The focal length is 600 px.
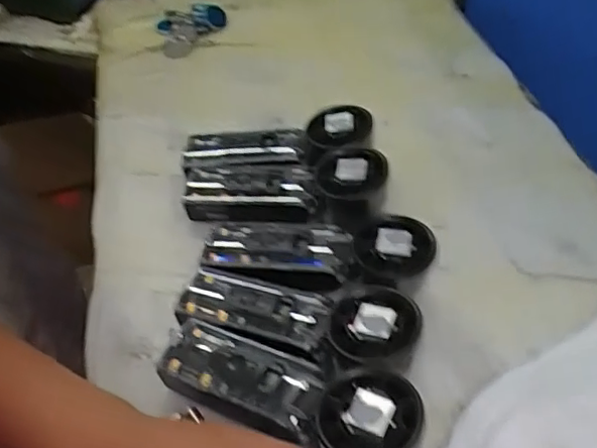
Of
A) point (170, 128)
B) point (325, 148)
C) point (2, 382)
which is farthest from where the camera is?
point (170, 128)

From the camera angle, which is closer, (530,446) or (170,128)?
(530,446)

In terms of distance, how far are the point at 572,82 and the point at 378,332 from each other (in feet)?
2.546

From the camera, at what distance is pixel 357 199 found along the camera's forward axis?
17.70 inches

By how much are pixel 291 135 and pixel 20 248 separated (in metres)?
0.434

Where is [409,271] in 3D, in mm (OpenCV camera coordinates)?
(72, 31, 392)

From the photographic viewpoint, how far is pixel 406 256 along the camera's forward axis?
40.5 cm

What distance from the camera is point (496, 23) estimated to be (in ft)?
2.882

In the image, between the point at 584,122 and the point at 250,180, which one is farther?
the point at 584,122

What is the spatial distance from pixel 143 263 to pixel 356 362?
0.214 meters

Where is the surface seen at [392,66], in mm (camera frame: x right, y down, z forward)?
(108, -181, 691)

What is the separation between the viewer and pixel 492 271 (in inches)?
18.39

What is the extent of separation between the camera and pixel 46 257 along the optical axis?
79.2 centimetres

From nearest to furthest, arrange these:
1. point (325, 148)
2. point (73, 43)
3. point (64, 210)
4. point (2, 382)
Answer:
point (2, 382)
point (325, 148)
point (73, 43)
point (64, 210)

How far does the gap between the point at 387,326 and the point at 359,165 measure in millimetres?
149

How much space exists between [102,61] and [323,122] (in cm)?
34.1

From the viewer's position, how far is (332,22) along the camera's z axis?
84.1 centimetres

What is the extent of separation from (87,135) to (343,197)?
93.0cm

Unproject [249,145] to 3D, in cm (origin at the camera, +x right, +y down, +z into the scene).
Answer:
(-4.3, -6.9, 53.0)

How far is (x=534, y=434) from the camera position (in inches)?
13.54

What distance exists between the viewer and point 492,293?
0.455 metres

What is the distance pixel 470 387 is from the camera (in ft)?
1.291

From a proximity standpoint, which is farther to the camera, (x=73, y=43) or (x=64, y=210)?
(x=64, y=210)
